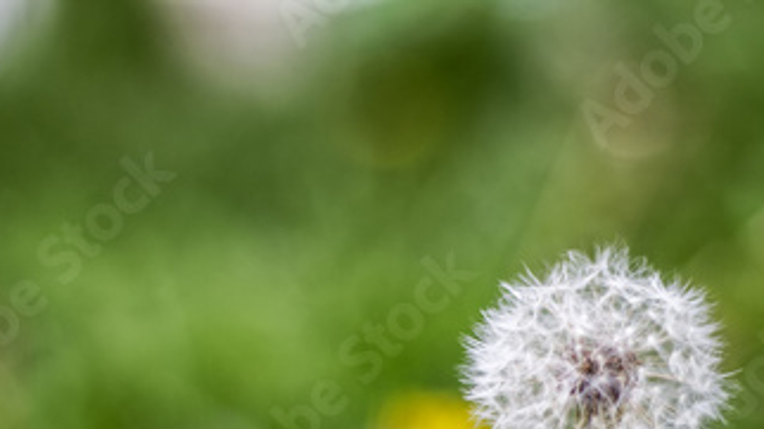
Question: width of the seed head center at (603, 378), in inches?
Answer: The seed head center at (603, 378): about 0.4 inches.

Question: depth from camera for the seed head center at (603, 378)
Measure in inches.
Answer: 13.7 inches from the camera.

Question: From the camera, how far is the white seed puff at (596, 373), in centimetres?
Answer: Maybe 34.9 centimetres.

